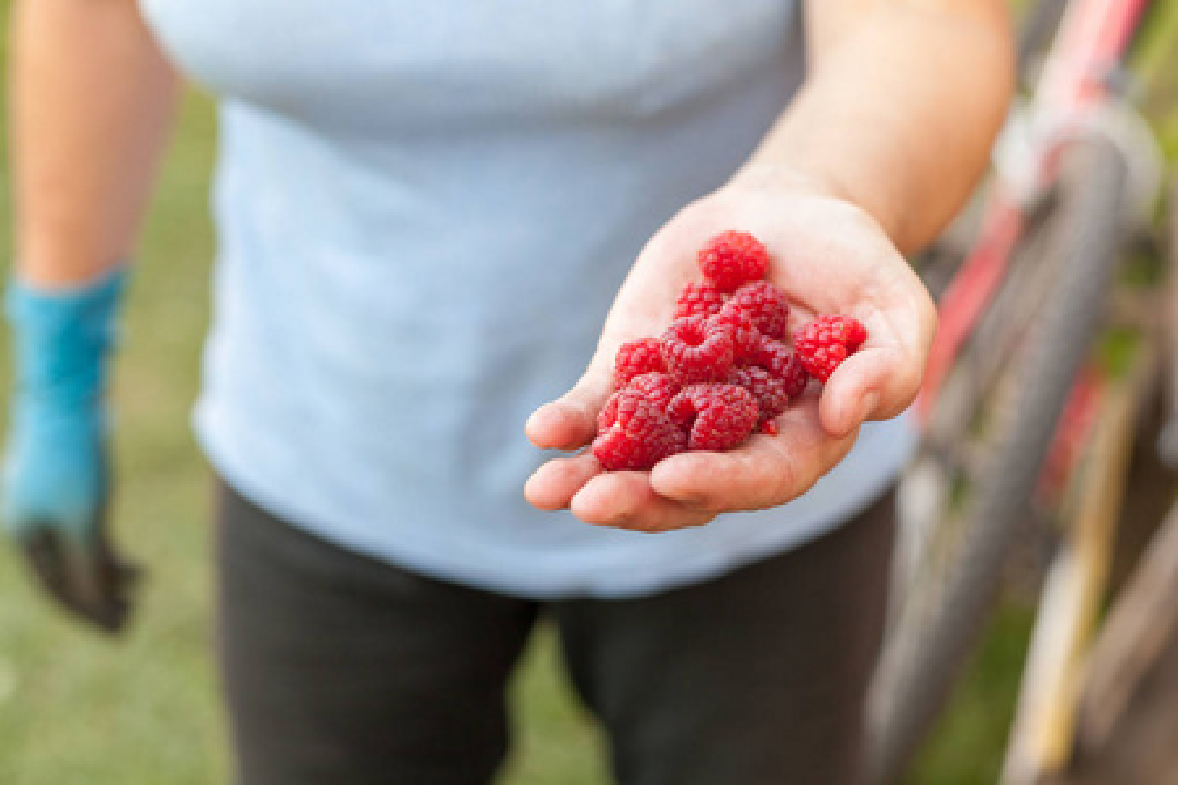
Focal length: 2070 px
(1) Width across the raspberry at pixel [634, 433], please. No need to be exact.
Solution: 2 centimetres
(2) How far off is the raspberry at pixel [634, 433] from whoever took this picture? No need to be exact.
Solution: 48 centimetres
